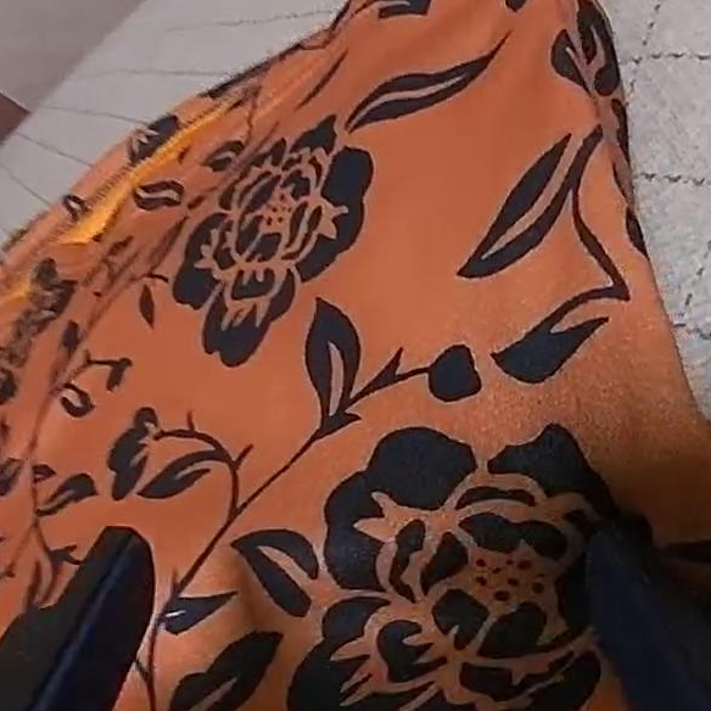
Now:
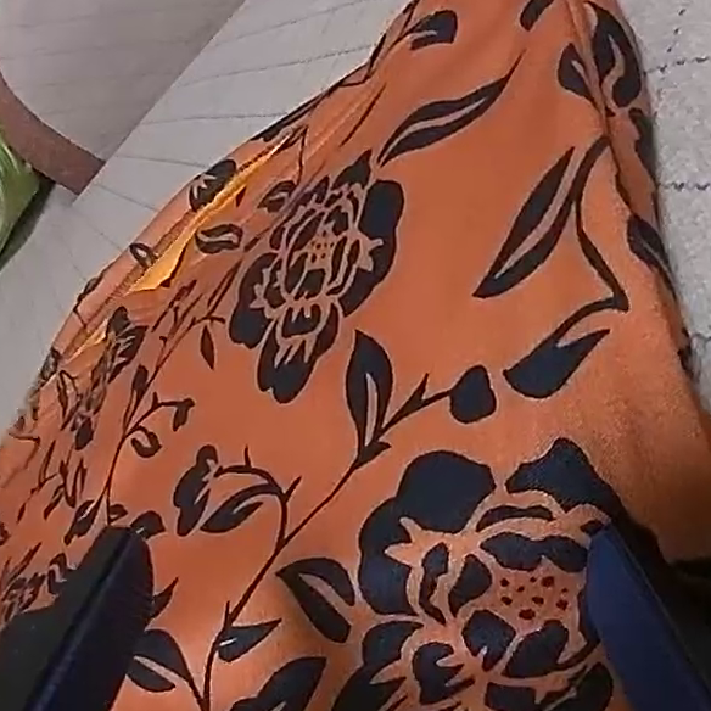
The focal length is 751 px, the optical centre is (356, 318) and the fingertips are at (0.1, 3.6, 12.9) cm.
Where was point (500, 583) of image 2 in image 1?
[476, 564]
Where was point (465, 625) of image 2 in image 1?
[436, 603]
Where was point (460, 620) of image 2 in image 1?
[431, 598]
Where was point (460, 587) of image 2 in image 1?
[434, 565]
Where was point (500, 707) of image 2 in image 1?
[477, 688]
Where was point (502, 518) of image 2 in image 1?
[482, 498]
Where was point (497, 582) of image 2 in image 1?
[473, 562]
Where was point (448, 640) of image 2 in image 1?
[417, 619]
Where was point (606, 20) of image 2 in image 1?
[588, 8]
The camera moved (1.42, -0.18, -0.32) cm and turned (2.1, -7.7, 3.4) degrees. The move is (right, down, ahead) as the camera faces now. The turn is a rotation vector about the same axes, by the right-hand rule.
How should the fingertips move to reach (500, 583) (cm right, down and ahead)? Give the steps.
Same point in image 1: (476, 564)
Lens distortion: large, but it mostly cancels out here
Corrected for the turn = (476, 564) rotated by (-2.1, 7.7, -3.4) degrees = (601, 593)
Disparity in x = 601 - 500 = 101 px
Pixels from centre = 601 - 356 = 245 px
Depth = (focal length * move right - pixels from centre * move ahead) / disparity = (751 * 1.42 - 245 * (-0.32)) / 101 = (1066.42 - (-78.4)) / 101 = 1144.82 / 101 = 11.3 cm
Right of the camera ~ 2.3 cm
Down from the camera ~ 4.3 cm
Offset = (right, down, depth) - fingertips = (2.3, 4.3, 11.3) - (0.1, 3.6, 12.9) = (2.2, 0.7, -1.6) cm
Is that point where the fingertips would close? maybe
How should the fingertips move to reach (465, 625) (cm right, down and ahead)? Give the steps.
Same point in image 1: (436, 603)
Lens distortion: large, but it mostly cancels out here
Corrected for the turn = (436, 603) rotated by (-2.1, 7.7, -3.4) degrees = (561, 634)
Disparity in x = 561 - 465 = 96 px
Pixels from centre = 561 - 356 = 205 px
Depth = (focal length * move right - pixels from centre * move ahead) / disparity = (751 * 1.42 - 205 * (-0.32)) / 96 = (1066.42 - (-65.6)) / 96 = 1132.02 / 96 = 11.8 cm
Right of the camera ~ 1.9 cm
Down from the camera ~ 5.2 cm
Offset = (right, down, depth) - fingertips = (1.9, 5.2, 11.8) - (0.1, 3.6, 12.9) = (1.8, 1.6, -1.1) cm
Is that point where the fingertips would close? maybe
